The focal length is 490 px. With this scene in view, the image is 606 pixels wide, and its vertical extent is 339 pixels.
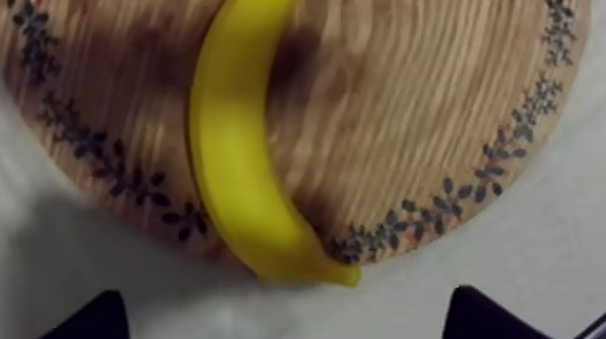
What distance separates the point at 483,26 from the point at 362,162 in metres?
0.096

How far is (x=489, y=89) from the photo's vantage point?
0.238 meters

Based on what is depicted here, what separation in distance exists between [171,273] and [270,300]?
0.056 metres

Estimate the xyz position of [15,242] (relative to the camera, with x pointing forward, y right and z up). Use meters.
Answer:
(0.241, -0.163, -0.043)

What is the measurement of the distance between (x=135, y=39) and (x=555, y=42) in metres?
0.219

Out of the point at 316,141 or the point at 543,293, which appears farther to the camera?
the point at 543,293

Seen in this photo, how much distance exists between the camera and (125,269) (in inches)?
9.85

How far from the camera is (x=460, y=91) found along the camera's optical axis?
23.9 centimetres

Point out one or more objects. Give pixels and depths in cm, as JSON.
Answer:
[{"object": "banana", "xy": [238, 152], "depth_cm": 20.9}]

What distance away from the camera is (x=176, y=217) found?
238mm

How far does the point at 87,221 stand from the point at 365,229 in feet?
0.482

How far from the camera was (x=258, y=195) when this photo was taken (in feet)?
0.699

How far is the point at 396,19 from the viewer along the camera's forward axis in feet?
0.752

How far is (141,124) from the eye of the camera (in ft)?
0.745

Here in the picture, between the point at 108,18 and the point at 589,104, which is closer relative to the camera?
the point at 108,18

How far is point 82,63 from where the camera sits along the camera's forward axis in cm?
21.5

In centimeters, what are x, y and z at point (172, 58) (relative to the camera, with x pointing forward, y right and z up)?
(22.3, -6.2, 5.3)

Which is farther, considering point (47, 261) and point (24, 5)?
point (47, 261)
